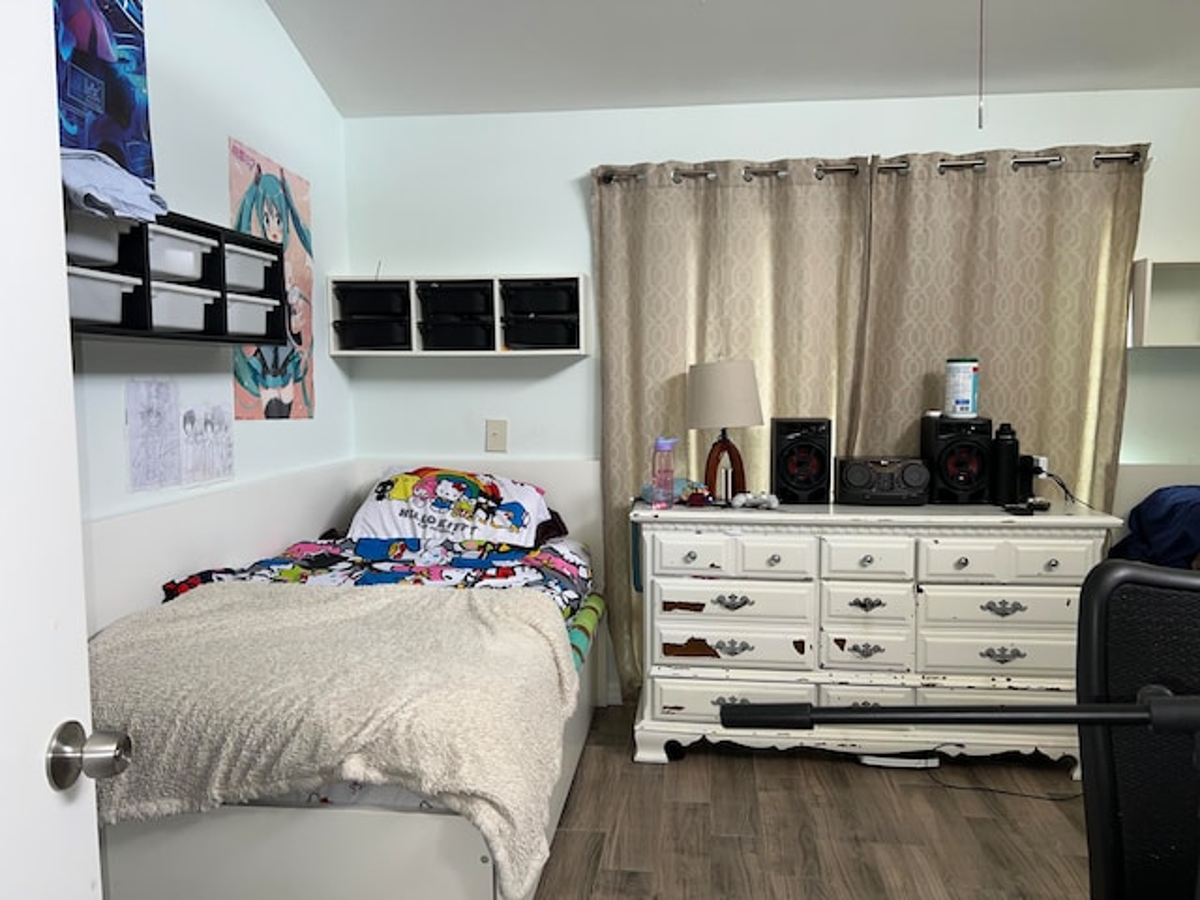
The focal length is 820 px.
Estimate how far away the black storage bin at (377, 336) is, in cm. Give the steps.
Opposite edges: (334, 334), (410, 334)
Real size ≈ 28.4 cm
Size in the image = 410 − 334 = 76 px
Distance = focal length × real size / size in the image = 820 × 28.4 / 76 = 306.4 cm
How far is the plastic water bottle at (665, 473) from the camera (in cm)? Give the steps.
Opposite edges: (665, 437), (661, 510)
Real size ≈ 24.9 cm
Size in the image = √((665 − 661)² + (510 − 437)²) = 73 px
Distance = focal length × real size / size in the image = 820 × 24.9 / 73 = 279.7 cm
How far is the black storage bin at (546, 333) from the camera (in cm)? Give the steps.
Opposite edges: (503, 333), (579, 333)
Real size ≈ 27.7 cm
Size in the image = 579 − 503 = 76 px
Distance = focal length × real size / size in the image = 820 × 27.7 / 76 = 298.9 cm
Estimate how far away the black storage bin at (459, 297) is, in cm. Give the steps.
Opposite edges: (418, 299), (493, 299)
Real size ≈ 27.3 cm
Size in the image = 493 − 418 = 75 px
Distance = focal length × real size / size in the image = 820 × 27.3 / 75 = 298.5 cm
